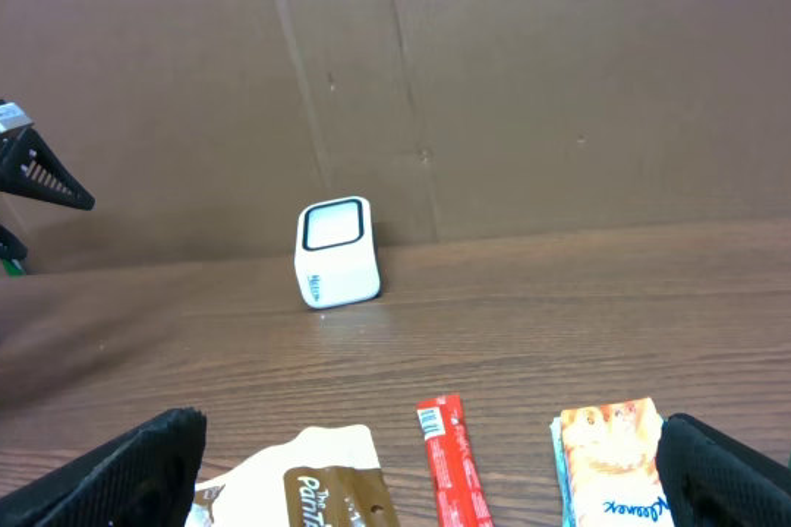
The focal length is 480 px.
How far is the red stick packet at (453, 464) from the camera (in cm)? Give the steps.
Real size ≈ 2.7 cm
Edges: (432, 470), (473, 459)
Size in the image = √((473 − 432)² + (470 − 459)²) = 42 px
Distance = focal length × real size / size in the image = 480 × 2.7 / 42 = 30.9 cm
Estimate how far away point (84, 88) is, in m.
0.67
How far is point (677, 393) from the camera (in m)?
0.33
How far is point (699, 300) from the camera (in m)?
0.42
